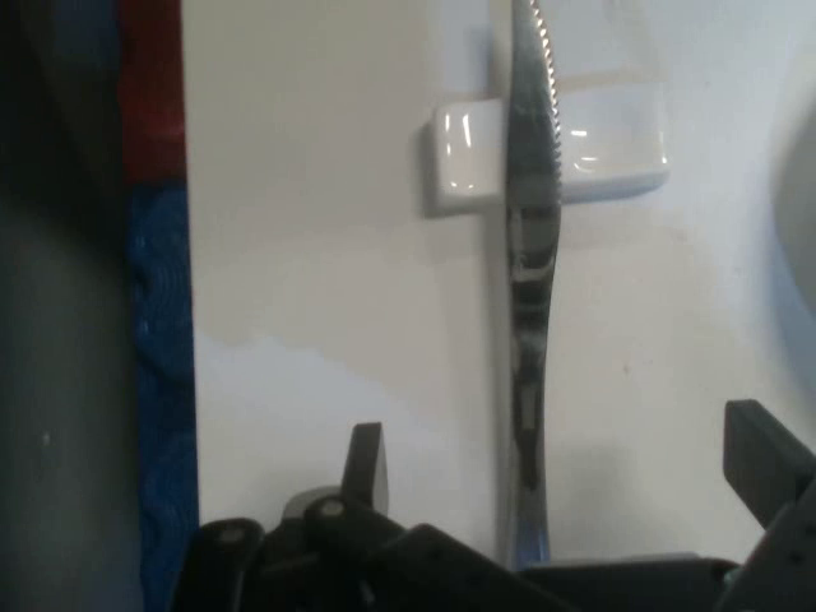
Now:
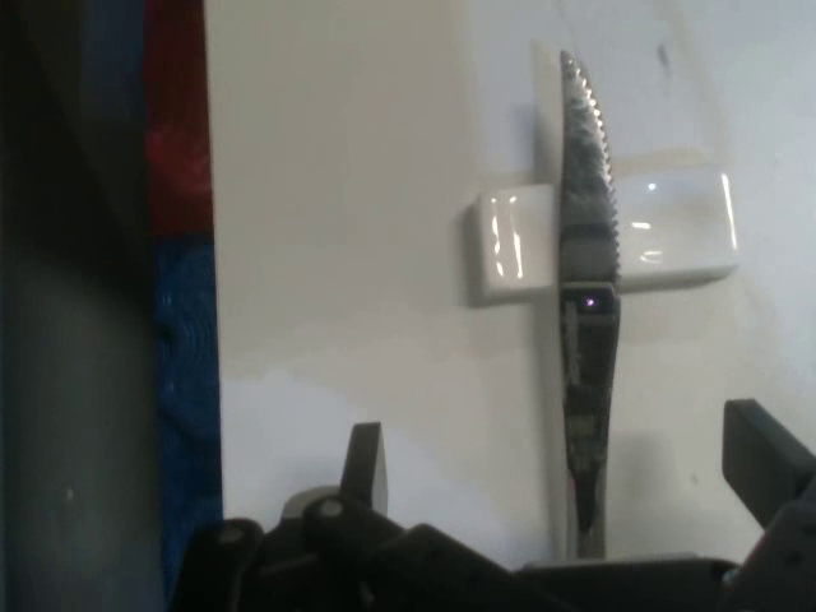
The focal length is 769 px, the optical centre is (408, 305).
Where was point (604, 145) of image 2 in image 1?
[548, 64]
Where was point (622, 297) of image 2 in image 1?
[564, 208]
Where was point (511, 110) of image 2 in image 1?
[465, 34]
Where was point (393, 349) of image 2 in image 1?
[354, 257]
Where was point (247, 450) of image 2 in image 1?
[219, 350]
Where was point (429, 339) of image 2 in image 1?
[387, 248]
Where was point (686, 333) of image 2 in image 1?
[621, 239]
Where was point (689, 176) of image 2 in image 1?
[624, 92]
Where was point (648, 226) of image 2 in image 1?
[585, 133]
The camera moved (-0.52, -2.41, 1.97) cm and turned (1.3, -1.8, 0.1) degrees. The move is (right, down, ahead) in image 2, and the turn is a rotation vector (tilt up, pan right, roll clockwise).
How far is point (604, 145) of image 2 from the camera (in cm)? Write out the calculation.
Same point in image 1: (548, 64)
Lens distortion: small
Corrected for the turn = (548, 64) rotated by (-1.3, 1.8, -0.1) degrees = (572, 81)
Disparity in y = 81 - 145 = -64 px
Pixels from centre = 81 - 305 = -224 px
Depth = (focal length * move down - pixels from centre * move ahead) / disparity = (769 * (-2.41) - (-224) * 1.97) / (-64) = (-1853.29 - (-441.28)) / (-64) = -1412.01 / (-64) = 22.1 cm
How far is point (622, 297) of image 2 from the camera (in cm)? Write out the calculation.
Same point in image 1: (564, 208)
Lens distortion: small
Corrected for the turn = (564, 208) rotated by (-1.3, 1.8, -0.1) degrees = (589, 225)
Disparity in y = 225 - 297 = -72 px
Pixels from centre = 225 - 305 = -80 px
Depth = (focal length * move down - pixels from centre * move ahead) / disparity = (769 * (-2.41) - (-80) * 1.97) / (-72) = (-1853.29 - (-157.6)) / (-72) = -1695.69 / (-72) = 23.6 cm
